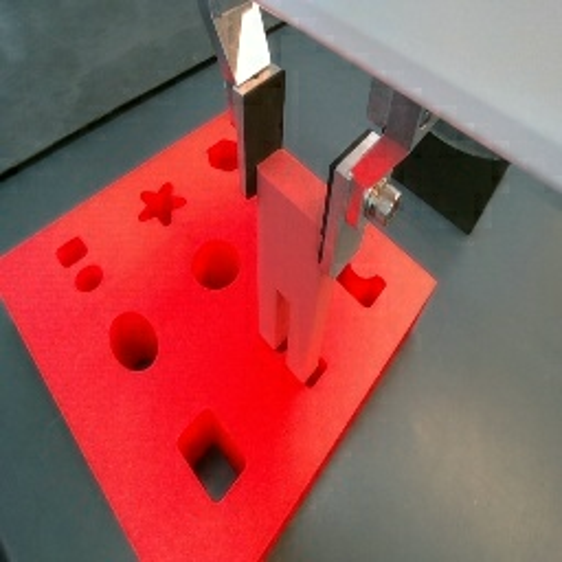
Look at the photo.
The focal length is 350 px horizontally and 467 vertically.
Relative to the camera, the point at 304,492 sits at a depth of 19.0 centimeters.
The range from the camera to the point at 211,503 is 17.6 centimeters.
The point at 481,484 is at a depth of 23.7 centimeters.
